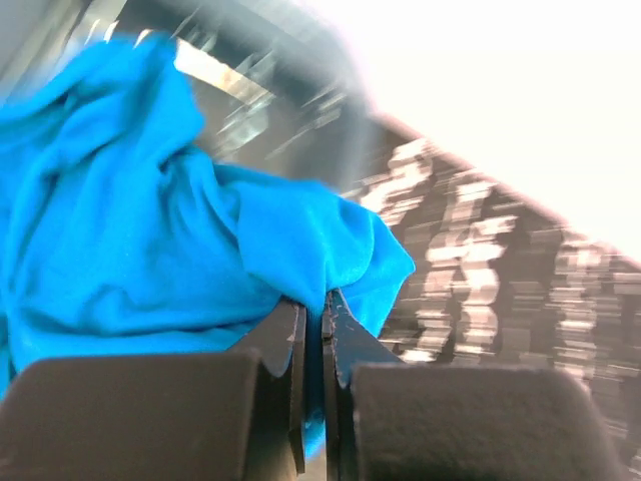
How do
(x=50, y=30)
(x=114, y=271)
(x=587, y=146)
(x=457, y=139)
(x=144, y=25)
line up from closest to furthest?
(x=114, y=271), (x=50, y=30), (x=144, y=25), (x=587, y=146), (x=457, y=139)

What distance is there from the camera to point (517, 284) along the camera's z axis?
383 mm

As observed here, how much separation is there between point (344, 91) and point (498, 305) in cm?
24.6

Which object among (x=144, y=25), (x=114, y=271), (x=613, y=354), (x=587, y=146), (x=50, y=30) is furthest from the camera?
(x=613, y=354)

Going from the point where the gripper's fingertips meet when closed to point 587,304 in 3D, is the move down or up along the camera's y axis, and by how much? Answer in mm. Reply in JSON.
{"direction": "down", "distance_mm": 45}

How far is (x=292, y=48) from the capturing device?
12.88 inches

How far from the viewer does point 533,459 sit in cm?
2.9

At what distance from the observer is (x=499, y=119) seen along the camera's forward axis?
326 millimetres

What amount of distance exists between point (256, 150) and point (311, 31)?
0.332 ft

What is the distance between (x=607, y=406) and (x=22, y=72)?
340mm

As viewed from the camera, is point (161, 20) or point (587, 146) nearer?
point (161, 20)

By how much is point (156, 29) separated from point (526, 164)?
1.125ft

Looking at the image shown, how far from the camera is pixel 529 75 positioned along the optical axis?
0.272 meters

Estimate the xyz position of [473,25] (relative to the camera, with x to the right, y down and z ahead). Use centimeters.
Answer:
(9.7, -14.1, 24.9)

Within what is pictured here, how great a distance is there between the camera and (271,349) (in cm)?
8.3

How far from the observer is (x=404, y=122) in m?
0.362

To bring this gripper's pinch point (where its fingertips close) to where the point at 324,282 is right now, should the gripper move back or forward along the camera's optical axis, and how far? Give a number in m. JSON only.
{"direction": "back", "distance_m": 0.031}

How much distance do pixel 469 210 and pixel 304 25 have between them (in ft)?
0.721

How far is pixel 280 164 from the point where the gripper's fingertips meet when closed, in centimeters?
18.9

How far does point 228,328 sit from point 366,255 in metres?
0.055

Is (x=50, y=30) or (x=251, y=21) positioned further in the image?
(x=251, y=21)

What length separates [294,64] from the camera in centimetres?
33.1

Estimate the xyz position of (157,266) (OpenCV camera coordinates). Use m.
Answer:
(-0.058, 0.008, 0.137)

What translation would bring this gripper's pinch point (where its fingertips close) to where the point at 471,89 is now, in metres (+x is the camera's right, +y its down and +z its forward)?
(0.119, -0.140, 0.154)

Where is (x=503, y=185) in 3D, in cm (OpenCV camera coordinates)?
(18.3, -5.9, 39.3)

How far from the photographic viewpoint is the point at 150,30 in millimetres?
293

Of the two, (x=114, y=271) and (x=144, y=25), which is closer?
(x=114, y=271)
